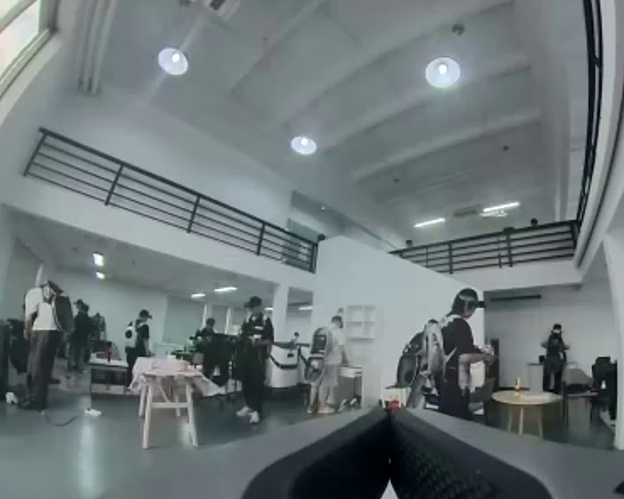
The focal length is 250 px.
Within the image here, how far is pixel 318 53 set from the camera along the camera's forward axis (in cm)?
494.9

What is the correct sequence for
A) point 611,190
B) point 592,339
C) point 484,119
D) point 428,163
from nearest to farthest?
point 611,190 → point 592,339 → point 484,119 → point 428,163

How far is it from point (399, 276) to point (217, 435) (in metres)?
4.254

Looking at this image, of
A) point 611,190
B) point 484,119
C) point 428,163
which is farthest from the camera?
point 428,163

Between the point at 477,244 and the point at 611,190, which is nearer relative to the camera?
the point at 611,190

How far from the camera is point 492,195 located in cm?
772.5

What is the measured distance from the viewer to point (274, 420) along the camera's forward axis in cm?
360.3

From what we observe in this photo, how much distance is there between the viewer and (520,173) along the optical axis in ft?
21.171

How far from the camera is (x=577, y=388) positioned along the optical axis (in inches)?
86.68

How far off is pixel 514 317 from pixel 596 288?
2295 millimetres

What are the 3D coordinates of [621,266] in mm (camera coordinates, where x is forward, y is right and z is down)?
(1580, 3474, 72)

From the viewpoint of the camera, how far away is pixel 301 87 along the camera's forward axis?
5797mm

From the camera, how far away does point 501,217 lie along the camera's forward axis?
804.7cm

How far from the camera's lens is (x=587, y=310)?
3748mm

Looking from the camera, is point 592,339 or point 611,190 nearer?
point 611,190

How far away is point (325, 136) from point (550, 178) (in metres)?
7.457

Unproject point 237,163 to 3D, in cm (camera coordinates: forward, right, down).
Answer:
(636.3, -185.0, -209.4)

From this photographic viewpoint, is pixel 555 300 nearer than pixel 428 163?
Yes

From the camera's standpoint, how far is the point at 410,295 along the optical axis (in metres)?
4.789

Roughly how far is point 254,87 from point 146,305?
7.473 m

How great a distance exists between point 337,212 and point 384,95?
12.667ft

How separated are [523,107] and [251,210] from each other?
724.5 centimetres

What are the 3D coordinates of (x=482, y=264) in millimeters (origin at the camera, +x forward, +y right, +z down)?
(5499, 4266, 307)
